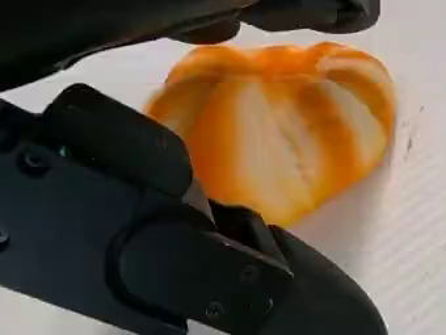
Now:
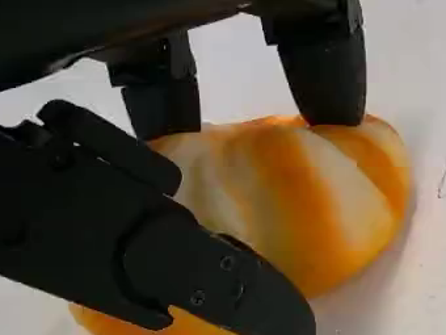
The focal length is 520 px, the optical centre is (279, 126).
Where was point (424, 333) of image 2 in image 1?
[379, 288]
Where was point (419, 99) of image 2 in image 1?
hidden
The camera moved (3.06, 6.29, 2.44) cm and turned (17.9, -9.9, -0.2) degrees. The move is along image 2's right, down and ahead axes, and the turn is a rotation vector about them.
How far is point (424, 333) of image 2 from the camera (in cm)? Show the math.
Match in image 1: (379, 288)
Lens distortion: small
Corrected for the turn = (379, 288) rotated by (-17.9, 9.9, 0.2) degrees = (503, 510)
Disparity in y = 510 - 333 = 177 px
Pixels from centre = 510 - 126 = 384 px
Depth = (focal length × move down - pixels from centre × move ahead) / disparity = (520 × 6.29 - 384 × 2.44) / 177 = (3270.8 - 936.96) / 177 = 2333.84 / 177 = 13.2 cm
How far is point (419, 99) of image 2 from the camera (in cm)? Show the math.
Match in image 1: hidden, so can't triangulate
Estimated depth ≈ 22.6 cm
